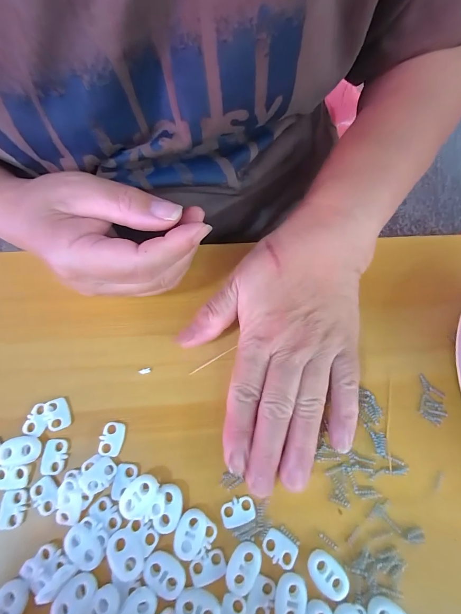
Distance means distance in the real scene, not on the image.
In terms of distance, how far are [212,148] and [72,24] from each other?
102mm

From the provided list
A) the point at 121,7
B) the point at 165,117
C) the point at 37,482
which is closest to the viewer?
the point at 121,7

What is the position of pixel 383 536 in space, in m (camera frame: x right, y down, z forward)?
(0.084, 0.127, 0.163)

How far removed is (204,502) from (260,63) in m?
0.244

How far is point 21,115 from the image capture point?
0.164 m

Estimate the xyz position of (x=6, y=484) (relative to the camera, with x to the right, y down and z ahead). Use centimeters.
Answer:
(-12.3, 9.8, 16.2)

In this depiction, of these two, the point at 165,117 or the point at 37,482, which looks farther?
the point at 165,117

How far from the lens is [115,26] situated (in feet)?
0.469

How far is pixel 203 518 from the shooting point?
0.159 meters

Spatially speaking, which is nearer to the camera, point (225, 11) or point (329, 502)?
point (225, 11)

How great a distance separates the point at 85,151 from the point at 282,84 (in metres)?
0.126

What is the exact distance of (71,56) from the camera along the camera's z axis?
0.149 meters

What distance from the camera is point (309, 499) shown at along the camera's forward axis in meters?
0.167

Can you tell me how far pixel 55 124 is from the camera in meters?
0.170

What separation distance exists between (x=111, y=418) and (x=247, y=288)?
0.115 meters

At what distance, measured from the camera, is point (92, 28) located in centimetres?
14.3

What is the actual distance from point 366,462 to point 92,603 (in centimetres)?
15.9

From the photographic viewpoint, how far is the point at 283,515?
16.3cm

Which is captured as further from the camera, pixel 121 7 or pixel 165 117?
pixel 165 117

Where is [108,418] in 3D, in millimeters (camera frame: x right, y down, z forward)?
(-74, 68, 179)

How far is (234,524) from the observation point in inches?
6.28

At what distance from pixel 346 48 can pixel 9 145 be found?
0.220m

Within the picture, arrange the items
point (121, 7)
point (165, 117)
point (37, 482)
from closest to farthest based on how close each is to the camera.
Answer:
1. point (121, 7)
2. point (37, 482)
3. point (165, 117)
